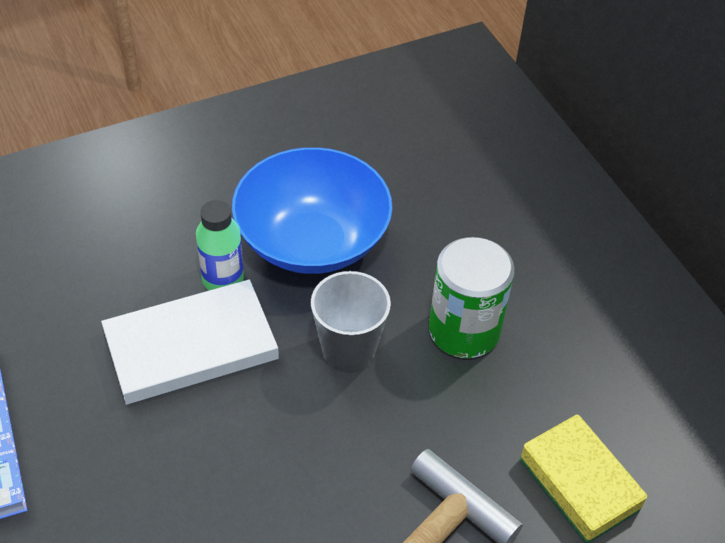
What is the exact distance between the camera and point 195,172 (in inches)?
49.12

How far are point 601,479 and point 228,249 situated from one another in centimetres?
42.3

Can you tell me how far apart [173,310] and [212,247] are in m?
0.078

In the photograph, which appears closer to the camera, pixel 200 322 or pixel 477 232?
pixel 200 322

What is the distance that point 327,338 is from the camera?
3.392 feet

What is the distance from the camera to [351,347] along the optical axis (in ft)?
3.393

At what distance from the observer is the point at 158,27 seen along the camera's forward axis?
233.8 cm

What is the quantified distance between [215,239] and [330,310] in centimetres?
13.4

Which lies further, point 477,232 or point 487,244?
point 477,232

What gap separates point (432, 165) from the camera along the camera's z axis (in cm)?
126.7

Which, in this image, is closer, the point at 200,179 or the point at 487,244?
the point at 487,244

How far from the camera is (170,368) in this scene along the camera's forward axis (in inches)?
41.50

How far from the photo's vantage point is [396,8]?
240.7 centimetres

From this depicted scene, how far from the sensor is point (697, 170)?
123.4 cm

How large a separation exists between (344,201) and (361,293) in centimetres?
17.0

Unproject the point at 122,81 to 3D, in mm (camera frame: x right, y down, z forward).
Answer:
(-495, -391, 2227)

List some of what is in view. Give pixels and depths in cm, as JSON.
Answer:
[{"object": "box", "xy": [189, 341], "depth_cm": 107.5}, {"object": "bowl", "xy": [311, 209], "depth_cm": 121.1}]

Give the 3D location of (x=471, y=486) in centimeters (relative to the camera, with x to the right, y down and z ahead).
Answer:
(9.9, 19.5, 98.1)
